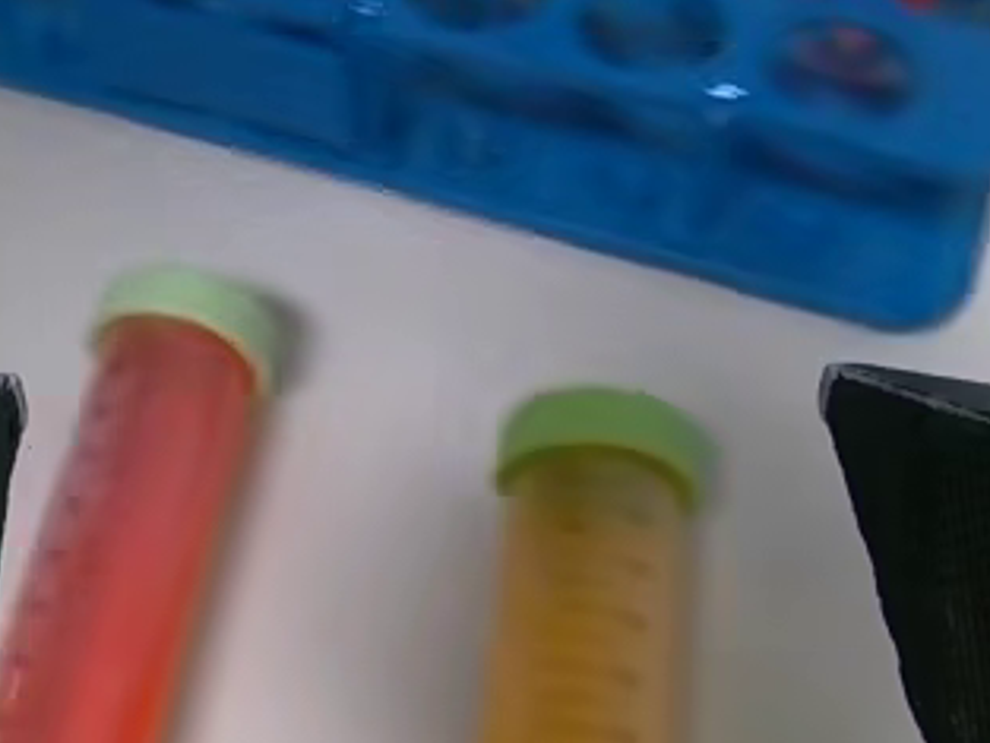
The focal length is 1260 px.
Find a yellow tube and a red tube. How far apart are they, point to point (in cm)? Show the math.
Yellow tube: pixel (589, 630), depth: about 18.6 cm
Red tube: pixel (115, 586), depth: about 19.9 cm
Difference across the image: about 7.3 cm
Depth difference = 19.9 - 18.6 = 1.3 cm
Total distance = sqrt(difference across the image^2 + depth difference^2) = sqrt(7.3^2 + 1.3^2) = 7.4 cm
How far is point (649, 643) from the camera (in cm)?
18.6
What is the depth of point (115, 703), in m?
0.19
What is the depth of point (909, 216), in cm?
25.0
